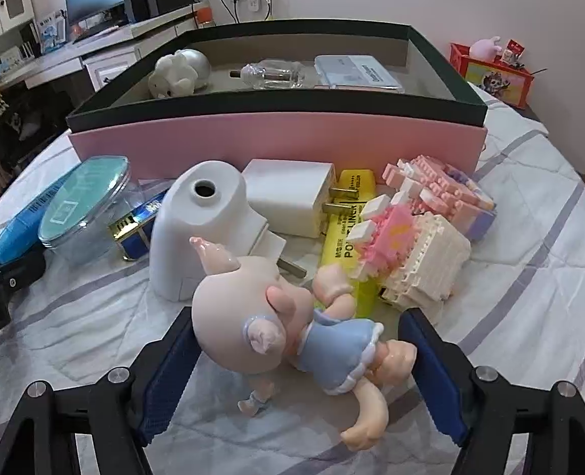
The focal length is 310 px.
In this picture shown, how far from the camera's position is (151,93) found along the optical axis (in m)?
0.270

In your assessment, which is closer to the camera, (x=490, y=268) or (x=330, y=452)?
(x=330, y=452)

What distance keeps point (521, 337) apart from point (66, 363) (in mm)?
213

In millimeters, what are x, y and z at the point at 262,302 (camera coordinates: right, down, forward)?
(-9, 19, 90)

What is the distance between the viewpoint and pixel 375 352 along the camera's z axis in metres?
0.086

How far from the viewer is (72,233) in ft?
0.440

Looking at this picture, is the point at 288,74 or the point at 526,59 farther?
the point at 526,59

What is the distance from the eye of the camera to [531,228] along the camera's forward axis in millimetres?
148

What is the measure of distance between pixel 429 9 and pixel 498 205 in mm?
1267

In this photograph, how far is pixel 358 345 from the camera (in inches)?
3.45

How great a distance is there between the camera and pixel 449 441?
0.086m

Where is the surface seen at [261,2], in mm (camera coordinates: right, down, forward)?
(-144, -1021, 1073)

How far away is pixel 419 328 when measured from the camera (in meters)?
0.093

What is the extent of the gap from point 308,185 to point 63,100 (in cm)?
193.7

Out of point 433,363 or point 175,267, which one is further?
point 175,267

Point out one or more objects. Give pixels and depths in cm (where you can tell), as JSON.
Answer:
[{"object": "flat packet", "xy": [356, 73], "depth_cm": 21.9}, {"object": "yellow highlighter", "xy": [349, 235]}, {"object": "white humidifier", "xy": [199, 225], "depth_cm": 10.9}, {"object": "round striped cover", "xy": [533, 240], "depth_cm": 14.2}, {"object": "glass bottle", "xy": [273, 76]}, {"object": "white plug", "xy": [290, 194], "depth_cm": 14.9}]

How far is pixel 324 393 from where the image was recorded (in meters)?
0.107

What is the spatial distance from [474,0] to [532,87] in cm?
49.1
